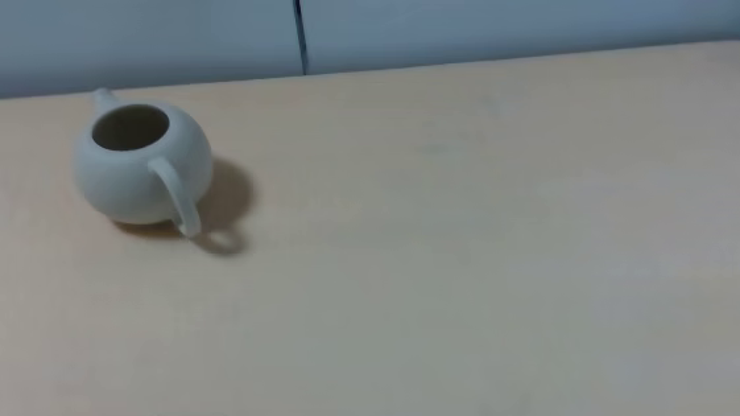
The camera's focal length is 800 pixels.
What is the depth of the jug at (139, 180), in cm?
52.5
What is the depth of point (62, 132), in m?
0.609
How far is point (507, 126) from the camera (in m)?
0.609
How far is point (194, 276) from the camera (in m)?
0.512
